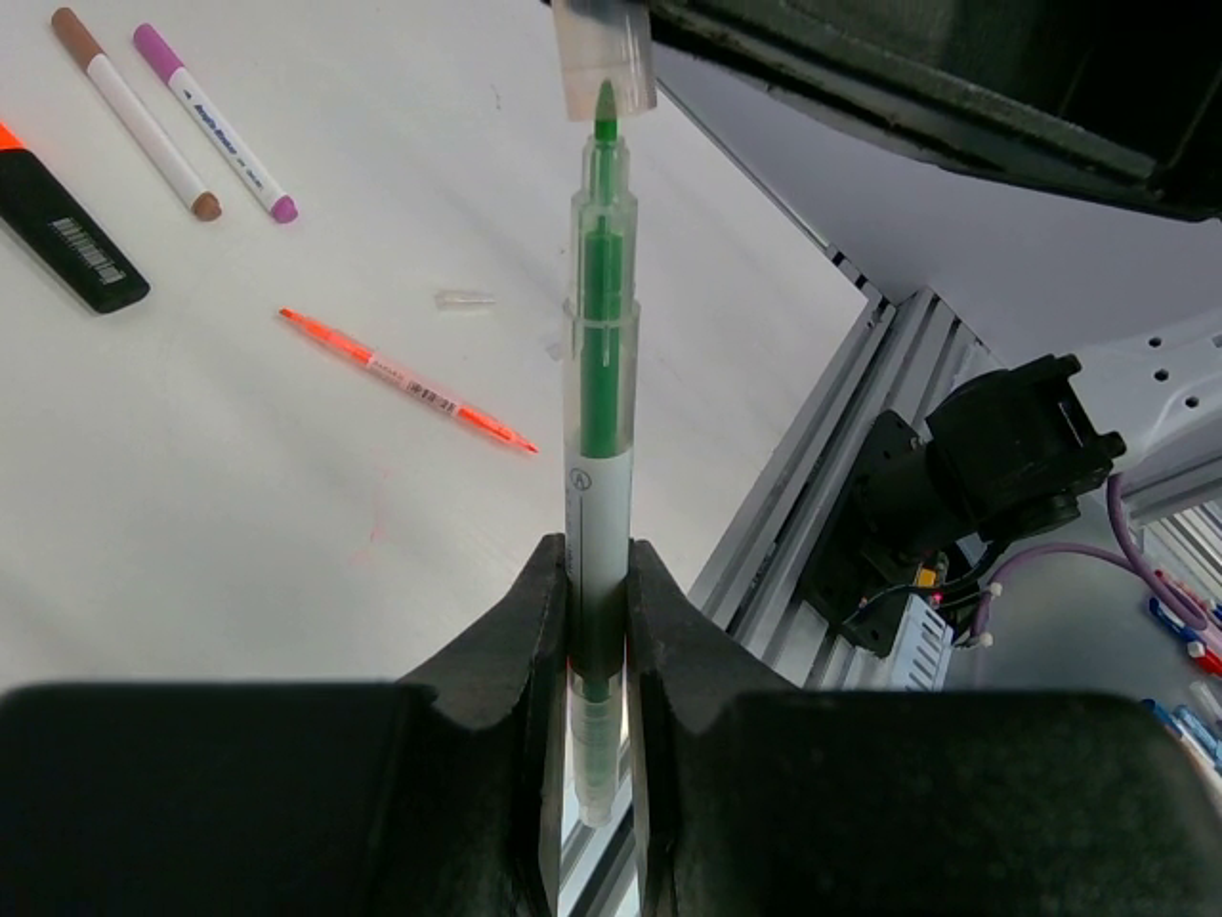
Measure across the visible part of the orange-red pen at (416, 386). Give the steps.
Real span ≈ 13.6 cm
Opposite edges: (282, 311), (533, 452)
Span in the image = √((533 - 282)² + (452 - 311)²) = 288 px
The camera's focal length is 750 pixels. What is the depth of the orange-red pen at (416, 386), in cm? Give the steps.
Distance = focal length × real span / span in the image = 750 × 13.6 / 288 = 35.4 cm
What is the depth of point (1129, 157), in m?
0.091
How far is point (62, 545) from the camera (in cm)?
26.2
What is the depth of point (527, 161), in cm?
48.9
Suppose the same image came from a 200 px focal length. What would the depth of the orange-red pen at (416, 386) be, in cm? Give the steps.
Distance = focal length × real span / span in the image = 200 × 13.6 / 288 = 9.4 cm
